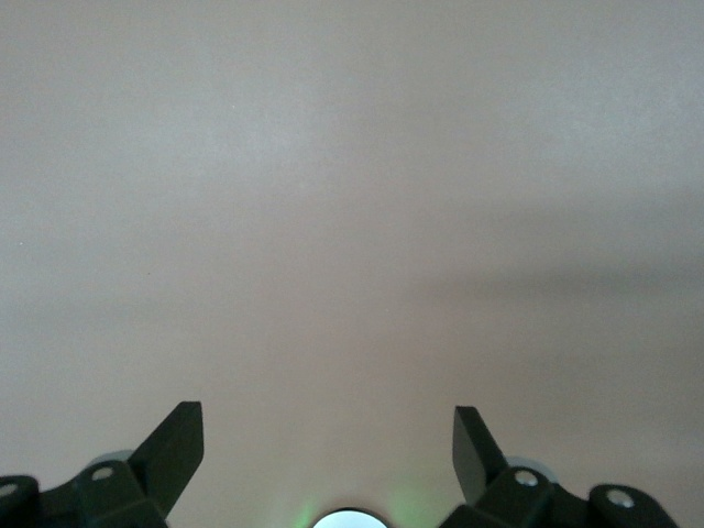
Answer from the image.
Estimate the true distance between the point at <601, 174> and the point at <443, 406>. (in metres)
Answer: About 0.389 meters.
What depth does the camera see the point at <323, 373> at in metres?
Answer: About 0.639 meters.
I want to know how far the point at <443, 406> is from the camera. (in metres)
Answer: About 0.638 meters.
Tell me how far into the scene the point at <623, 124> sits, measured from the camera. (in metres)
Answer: About 0.538 meters.
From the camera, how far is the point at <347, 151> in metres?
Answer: About 0.567 meters.
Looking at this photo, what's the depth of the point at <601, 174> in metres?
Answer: About 0.552 meters.
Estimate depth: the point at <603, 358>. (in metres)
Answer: About 0.606 meters.
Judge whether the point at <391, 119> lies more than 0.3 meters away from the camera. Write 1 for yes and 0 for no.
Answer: 1
